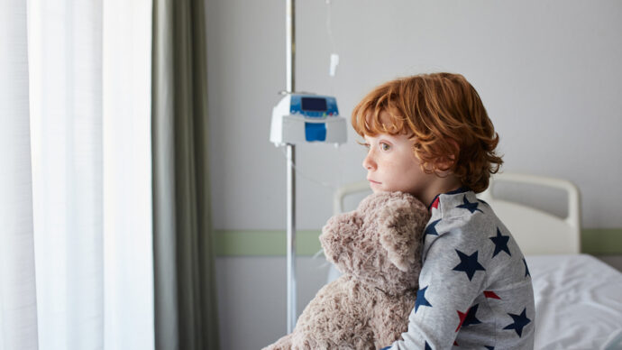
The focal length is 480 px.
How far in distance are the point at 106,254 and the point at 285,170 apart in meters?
1.10

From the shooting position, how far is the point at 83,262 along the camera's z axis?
1.21 m

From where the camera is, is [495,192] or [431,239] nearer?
[431,239]

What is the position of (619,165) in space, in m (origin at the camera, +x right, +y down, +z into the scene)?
(1.53, -0.05, 2.38)

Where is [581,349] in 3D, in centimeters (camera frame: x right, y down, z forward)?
(74, 48, 131)

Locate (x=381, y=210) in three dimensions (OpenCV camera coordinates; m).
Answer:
(0.11, 0.06, 0.74)

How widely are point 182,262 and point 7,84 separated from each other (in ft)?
3.49

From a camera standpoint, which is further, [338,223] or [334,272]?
[334,272]

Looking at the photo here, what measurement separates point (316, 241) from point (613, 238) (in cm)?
149

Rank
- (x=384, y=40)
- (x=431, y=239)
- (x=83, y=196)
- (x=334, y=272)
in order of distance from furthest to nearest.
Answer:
(x=384, y=40) > (x=334, y=272) > (x=83, y=196) > (x=431, y=239)

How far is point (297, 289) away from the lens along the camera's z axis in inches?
95.5

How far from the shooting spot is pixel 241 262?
7.82 ft

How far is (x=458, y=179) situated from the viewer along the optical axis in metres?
0.84

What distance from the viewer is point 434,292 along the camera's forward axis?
26.9 inches

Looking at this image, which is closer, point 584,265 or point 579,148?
point 584,265

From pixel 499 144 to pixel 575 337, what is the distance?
1.21 metres

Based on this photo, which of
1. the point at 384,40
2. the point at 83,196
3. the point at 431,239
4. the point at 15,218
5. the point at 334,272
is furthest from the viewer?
the point at 384,40

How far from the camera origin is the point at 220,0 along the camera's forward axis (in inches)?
89.8

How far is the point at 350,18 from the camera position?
231cm

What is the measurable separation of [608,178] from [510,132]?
54 centimetres

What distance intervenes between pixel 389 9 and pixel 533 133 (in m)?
0.93

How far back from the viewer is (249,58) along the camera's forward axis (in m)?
2.30

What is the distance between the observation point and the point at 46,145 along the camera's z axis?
108cm
